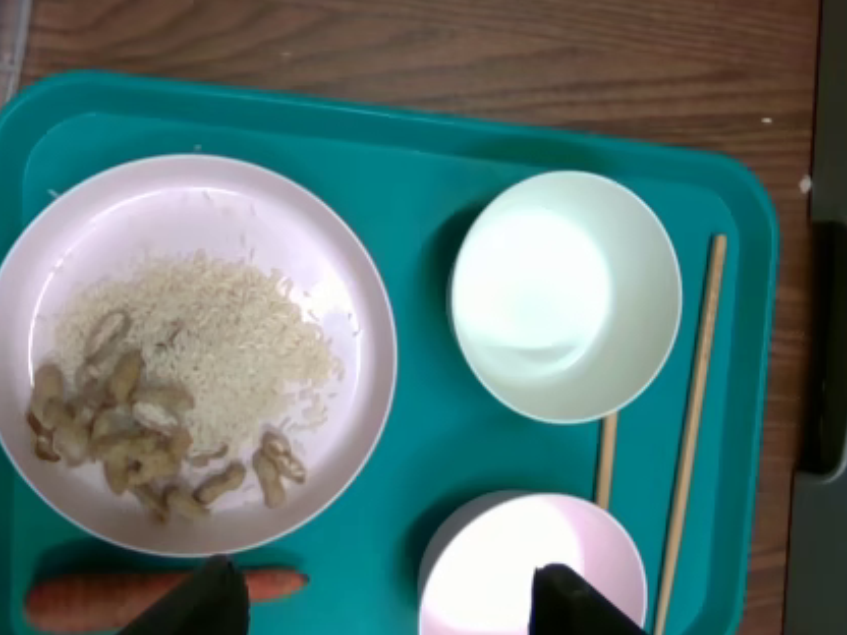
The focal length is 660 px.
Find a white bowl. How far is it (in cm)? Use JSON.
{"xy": [567, 285], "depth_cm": 36.0}
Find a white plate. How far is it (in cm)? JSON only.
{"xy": [174, 204], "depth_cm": 31.2}
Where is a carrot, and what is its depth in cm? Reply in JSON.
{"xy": [88, 601], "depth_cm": 29.8}
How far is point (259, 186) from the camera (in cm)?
31.0
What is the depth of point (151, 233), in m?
0.312
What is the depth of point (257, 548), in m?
0.337
